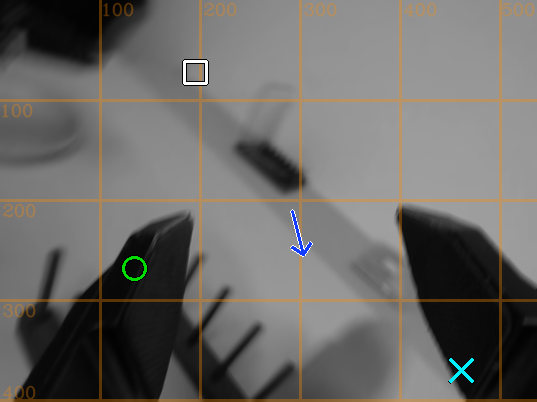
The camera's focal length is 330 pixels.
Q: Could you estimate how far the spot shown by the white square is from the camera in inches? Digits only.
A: 34.0
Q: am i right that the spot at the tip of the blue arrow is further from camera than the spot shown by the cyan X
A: Yes.
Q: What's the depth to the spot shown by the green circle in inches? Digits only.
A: 2.6
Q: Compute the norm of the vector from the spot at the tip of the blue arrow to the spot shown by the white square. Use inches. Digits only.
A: 23.7
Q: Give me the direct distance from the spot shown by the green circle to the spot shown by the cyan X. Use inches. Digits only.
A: 2.9
